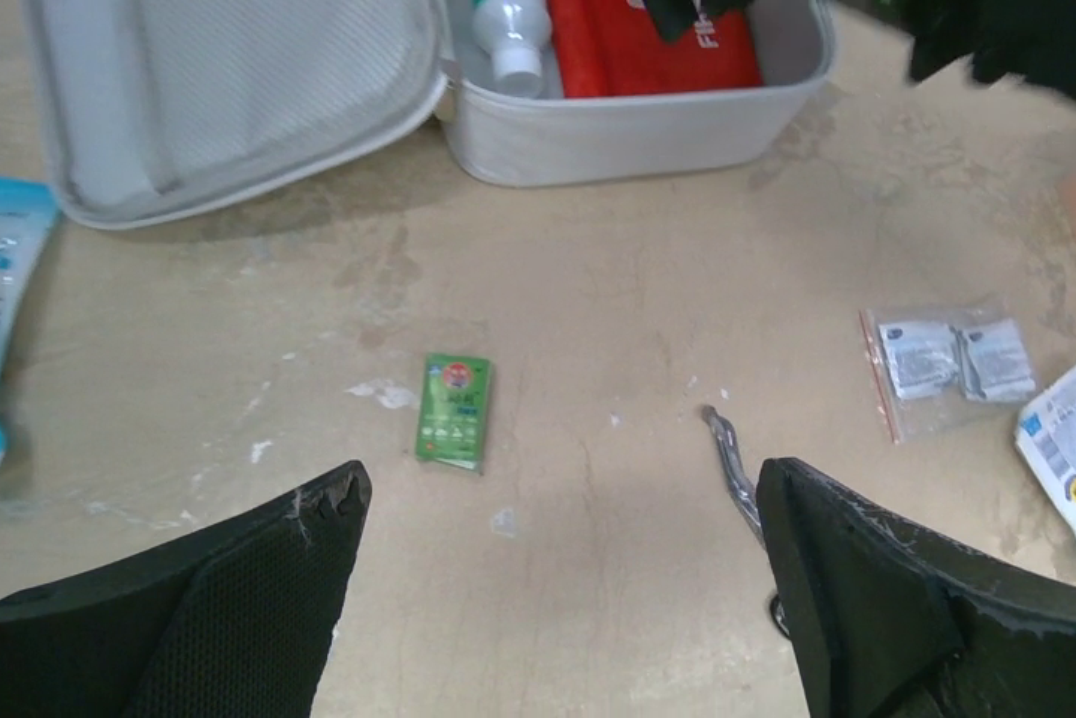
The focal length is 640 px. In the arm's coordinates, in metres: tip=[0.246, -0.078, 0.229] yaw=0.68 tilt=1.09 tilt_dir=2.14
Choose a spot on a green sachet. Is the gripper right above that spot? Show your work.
Green sachet: pixel (447, 440)
Going straight down, the gripper lands at: (510, 506)
Gap right in the image ≈ -0.035 m
Gap up in the image ≈ 0.033 m
Image right, in the arm's axes = (cos(yaw), sin(yaw)) = (cos(0.68), sin(0.68)) = (0.778, 0.629)
Image up, in the arm's axes = (-sin(yaw), cos(yaw)) = (-0.629, 0.778)
Move = gap right × image right + gap up × image up = -0.035 × (0.778, 0.629) + 0.033 × (-0.629, 0.778) = (-0.048, 0.004) m
Goal = tip + move = (0.246, -0.078) + (-0.048, 0.004) = (0.198, -0.074) m
Length of the move = √((-0.048)² + 0.004²) = 0.048 m
Lined up (within 0.02 m)? 0.048 ≥ 0.02, so no
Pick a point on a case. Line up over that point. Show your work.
Case: pixel (209, 97)
Going straight down, the gripper lands at: (510, 506)
Gap right in the image ≈ -0.161 m
Gap up in the image ≈ 0.194 m
Image right, in the arm's axes = (cos(yaw), sin(yaw)) = (cos(0.68), sin(0.68)) = (0.778, 0.629)
Image up, in the arm's axes = (-sin(yaw), cos(yaw)) = (-0.629, 0.778)
Move = gap right × image right + gap up × image up = -0.161 × (0.778, 0.629) + 0.194 × (-0.629, 0.778) = (-0.247, 0.050) m
Goal = tip + move = (0.246, -0.078) + (-0.247, 0.050) = (-0.001, -0.028) m
Length of the move = √((-0.247)² + 0.050²) = 0.252 m
Lined up already (within 0.02 m)? 0.252 ≥ 0.02, so no
